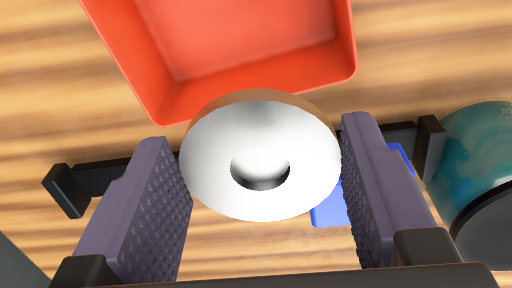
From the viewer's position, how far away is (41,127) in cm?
40.7

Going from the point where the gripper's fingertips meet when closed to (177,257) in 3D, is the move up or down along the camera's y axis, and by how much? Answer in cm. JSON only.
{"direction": "down", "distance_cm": 3.4}

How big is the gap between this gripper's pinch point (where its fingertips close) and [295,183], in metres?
0.018

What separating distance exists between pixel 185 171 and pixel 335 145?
0.059 meters

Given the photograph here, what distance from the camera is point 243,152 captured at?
133 millimetres

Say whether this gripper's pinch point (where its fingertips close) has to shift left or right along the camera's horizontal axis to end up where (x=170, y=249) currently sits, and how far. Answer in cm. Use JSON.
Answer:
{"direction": "left", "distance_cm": 3.1}

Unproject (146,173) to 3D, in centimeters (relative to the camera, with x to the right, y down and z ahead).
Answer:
(-3.5, 1.0, 10.8)

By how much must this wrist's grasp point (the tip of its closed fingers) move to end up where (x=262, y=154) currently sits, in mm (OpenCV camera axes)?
(1, -3, 2)

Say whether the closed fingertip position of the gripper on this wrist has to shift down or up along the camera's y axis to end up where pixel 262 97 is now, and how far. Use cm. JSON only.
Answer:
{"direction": "up", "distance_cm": 2.3}

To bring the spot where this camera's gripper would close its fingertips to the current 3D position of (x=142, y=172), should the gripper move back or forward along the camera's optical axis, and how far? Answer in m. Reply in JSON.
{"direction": "back", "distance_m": 0.023}

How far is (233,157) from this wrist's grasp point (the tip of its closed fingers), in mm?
10

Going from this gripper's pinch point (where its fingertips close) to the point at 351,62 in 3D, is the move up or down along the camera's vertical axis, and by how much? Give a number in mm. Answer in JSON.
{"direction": "up", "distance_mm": 73}

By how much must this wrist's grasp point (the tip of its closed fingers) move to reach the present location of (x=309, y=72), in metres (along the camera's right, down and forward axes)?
(0.045, -0.070, 0.159)

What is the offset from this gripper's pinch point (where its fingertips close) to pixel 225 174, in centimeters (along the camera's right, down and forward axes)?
(-1.3, 0.5, 0.3)

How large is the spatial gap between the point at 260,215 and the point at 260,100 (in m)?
0.059

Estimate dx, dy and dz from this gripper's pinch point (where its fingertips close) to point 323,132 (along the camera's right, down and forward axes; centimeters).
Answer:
(2.3, -1.2, -1.1)

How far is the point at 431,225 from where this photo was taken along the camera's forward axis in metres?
0.075

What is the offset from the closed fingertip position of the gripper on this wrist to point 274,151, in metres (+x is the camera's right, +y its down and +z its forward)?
(0.006, -0.004, 0.001)

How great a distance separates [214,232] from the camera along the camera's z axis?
0.531 m

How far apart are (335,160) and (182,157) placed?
5.9cm
